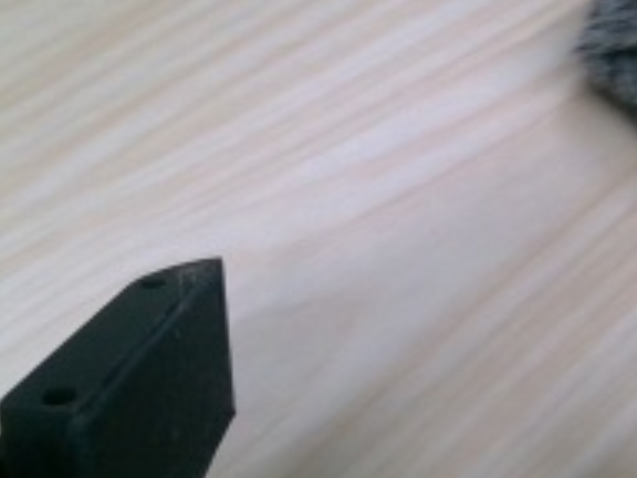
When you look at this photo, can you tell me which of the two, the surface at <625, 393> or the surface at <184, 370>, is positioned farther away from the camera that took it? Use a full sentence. Comparing the surface at <184, 370> and the surface at <625, 393>, the more distant object is the surface at <625, 393>.
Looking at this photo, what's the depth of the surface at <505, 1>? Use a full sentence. The distance from the camera to the surface at <505, 1> is 0.165 m.
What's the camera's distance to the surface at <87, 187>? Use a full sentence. The estimated depth of the surface at <87, 187> from the camera is 0.150 m.
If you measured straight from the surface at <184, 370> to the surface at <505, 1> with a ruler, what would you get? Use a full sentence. The surface at <184, 370> and the surface at <505, 1> are 0.121 m apart.
